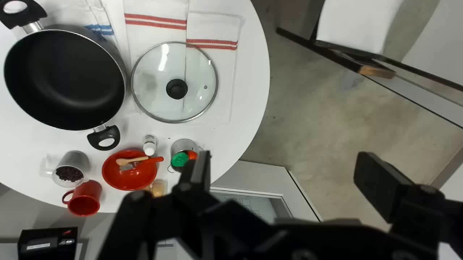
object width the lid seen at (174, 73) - 24.0 centimeters
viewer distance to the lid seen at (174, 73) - 74.2 centimeters
